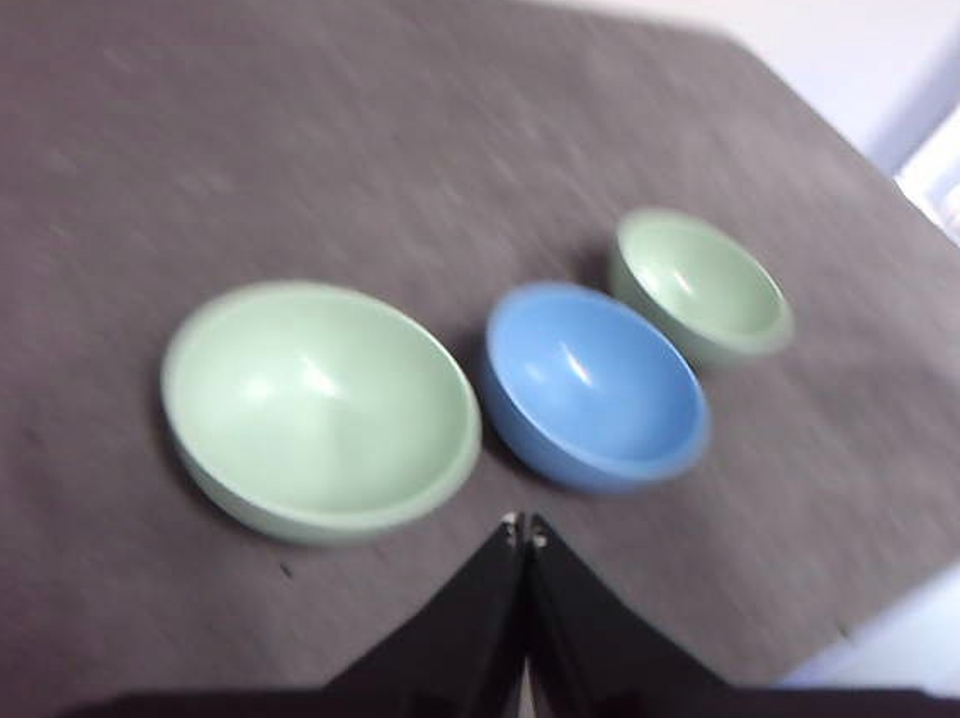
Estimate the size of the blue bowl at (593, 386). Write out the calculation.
Actual size ~ 13.5 cm
Opposite edges: (497, 304), (670, 477)
Apparent size = sqrt((670 - 497)**2 + (477 - 304)**2) = 245 px
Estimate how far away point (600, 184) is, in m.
0.696
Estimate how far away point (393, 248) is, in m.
0.516
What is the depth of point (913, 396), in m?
0.677
